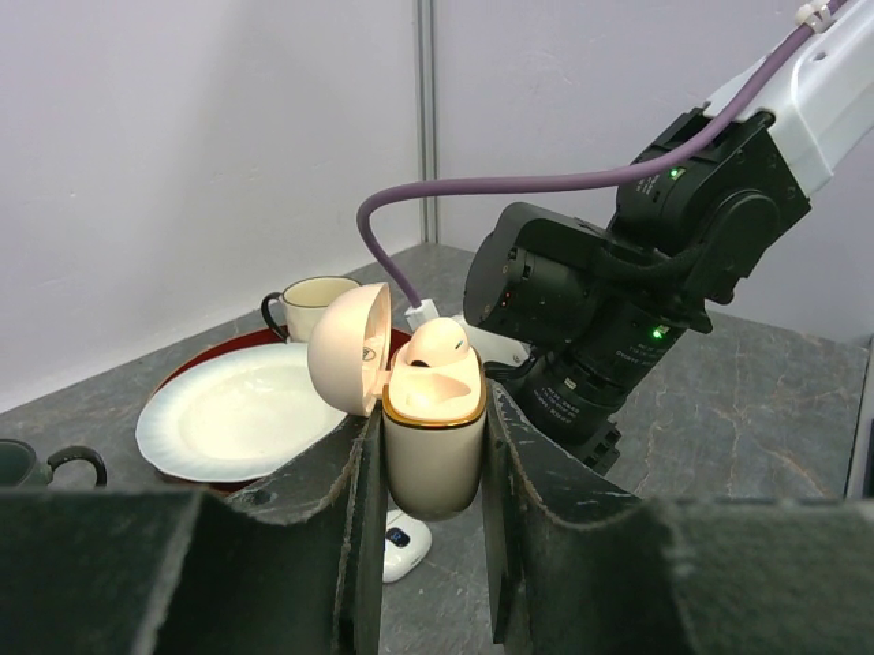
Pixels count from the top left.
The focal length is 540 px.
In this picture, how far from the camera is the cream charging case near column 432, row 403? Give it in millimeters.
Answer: 112mm
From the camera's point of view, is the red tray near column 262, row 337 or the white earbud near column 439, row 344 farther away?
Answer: the red tray
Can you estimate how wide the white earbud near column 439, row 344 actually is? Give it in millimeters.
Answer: 14mm
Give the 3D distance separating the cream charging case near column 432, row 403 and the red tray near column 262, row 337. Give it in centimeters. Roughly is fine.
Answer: 57cm
